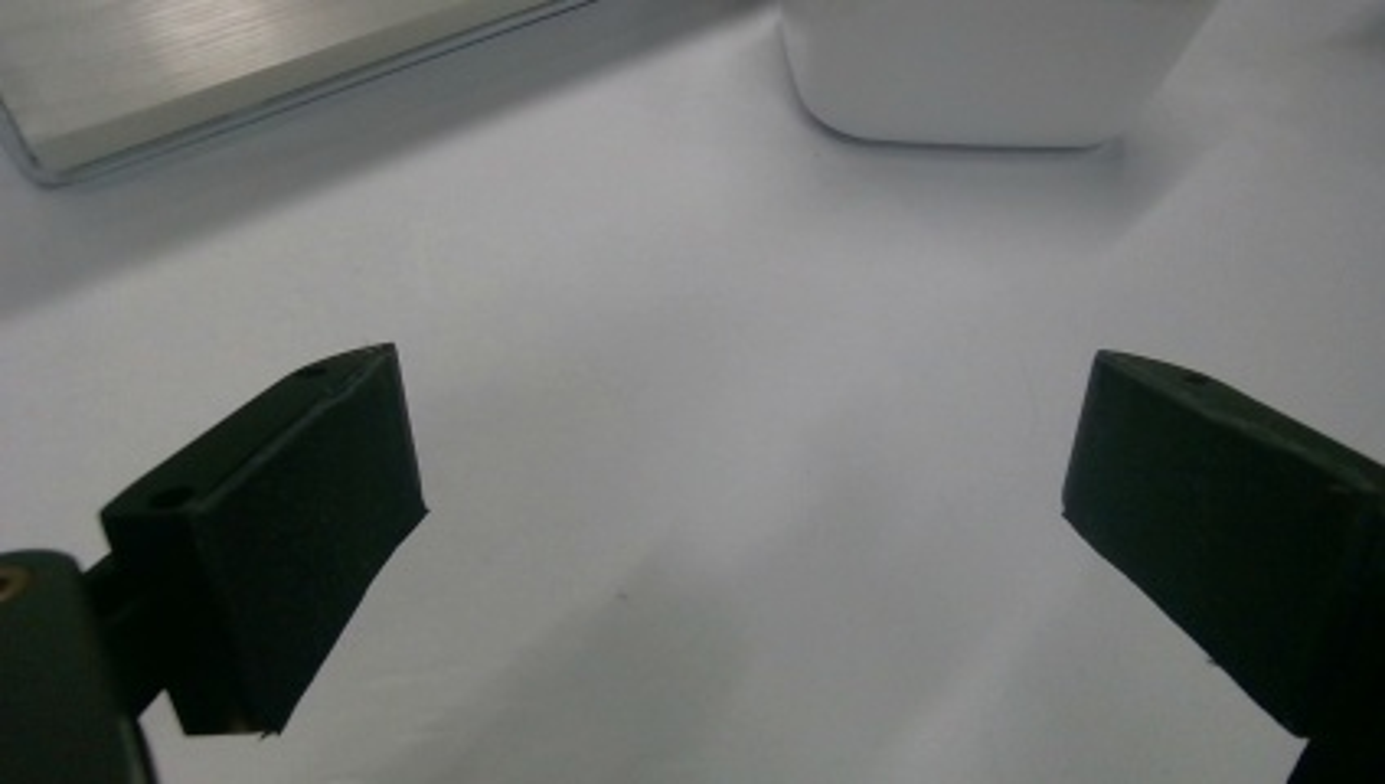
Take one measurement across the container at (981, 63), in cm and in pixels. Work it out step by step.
Physical span ≈ 11.0 cm
Edge pixels: (792, 73), (1167, 73)
Apparent span = 1167 − 792 = 375 px
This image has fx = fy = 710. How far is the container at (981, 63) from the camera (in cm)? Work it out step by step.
Distance = focal length × physical span / apparent span = 710 × 11.0 / 375 = 20.8 cm
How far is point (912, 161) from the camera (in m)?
0.232
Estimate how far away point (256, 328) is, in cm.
17.7
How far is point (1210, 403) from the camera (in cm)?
7.6
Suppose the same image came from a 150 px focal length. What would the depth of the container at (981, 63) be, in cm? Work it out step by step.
Distance = focal length × physical span / apparent span = 150 × 11.0 / 375 = 4.4 cm
